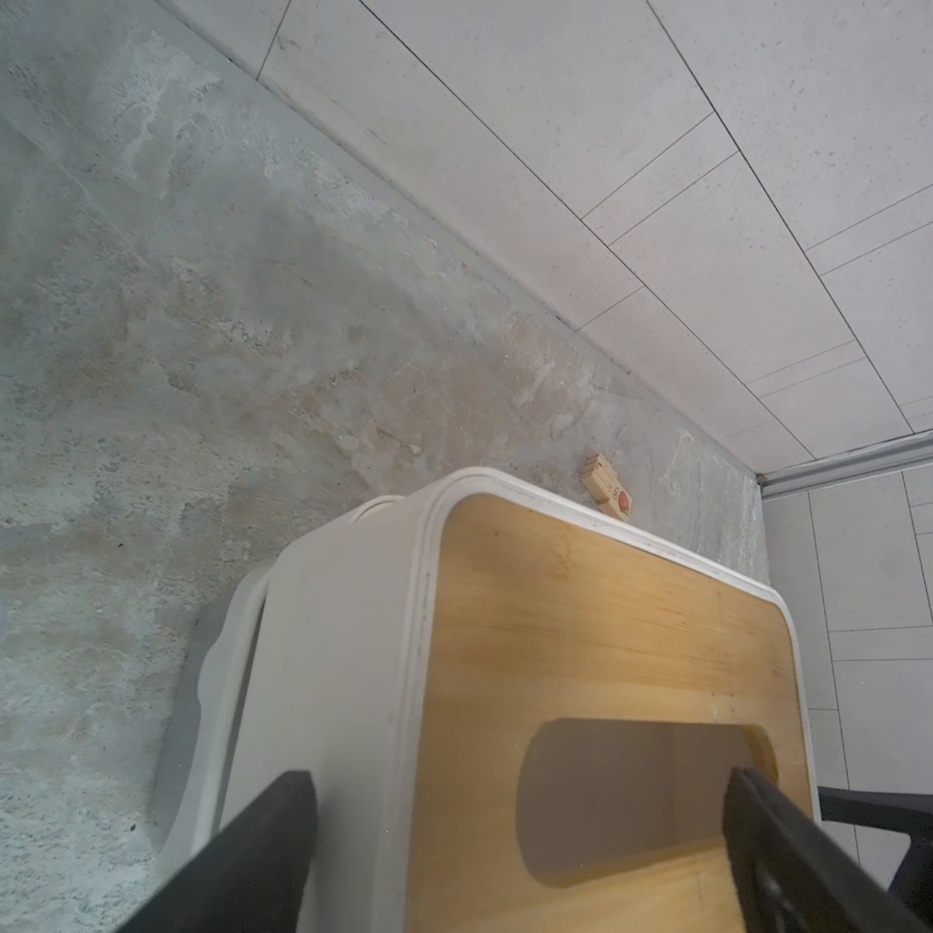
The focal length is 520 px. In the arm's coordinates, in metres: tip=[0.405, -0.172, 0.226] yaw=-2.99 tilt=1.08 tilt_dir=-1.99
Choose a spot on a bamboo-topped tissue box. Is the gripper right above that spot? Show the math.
Bamboo-topped tissue box: pixel (607, 615)
Going straight down, the gripper lands at: (490, 780)
Offset right in the picture ≈ 0.034 m
Offset up in the picture ≈ 0.032 m
Picture right, in the arm's axes = (cos(yaw), sin(yaw)) = (cos(-2.99), sin(-2.99)) = (-0.989, -0.151)
Picture up, in the arm's axes = (-sin(yaw), cos(yaw)) = (0.151, -0.989)
Move = offset right * picture right + offset up * picture up = 0.034 * (-0.989, -0.151) + 0.032 * (0.151, -0.989) = (-0.029, -0.037) m
Goal = tip + move = (0.405, -0.172) + (-0.029, -0.037) = (0.376, -0.209) m
Length of the move = sqrt((-0.029)^2 + (-0.037)^2) = 0.047 m
Lined up (within 0.02 m)? 0.047 >= 0.02, so no
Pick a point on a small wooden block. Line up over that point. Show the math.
Small wooden block: pixel (606, 484)
Going straight down, the gripper lands at: (490, 780)
Offset right in the picture ≈ 0.290 m
Offset up in the picture ≈ 0.185 m
Picture right, in the arm's axes = (cos(yaw), sin(yaw)) = (cos(-2.99), sin(-2.99)) = (-0.989, -0.151)
Picture up, in the arm's axes = (-sin(yaw), cos(yaw)) = (0.151, -0.989)
Move = offset right * picture right + offset up * picture up = 0.290 * (-0.989, -0.151) + 0.185 * (0.151, -0.989) = (-0.259, -0.227) m
Goal = tip + move = (0.405, -0.172) + (-0.259, -0.227) = (0.146, -0.399) m
Length of the move = sqrt((-0.259)^2 + (-0.227)^2) = 0.344 m
Lined up to begin with (within 0.02 m)? 0.344 >= 0.02, so no
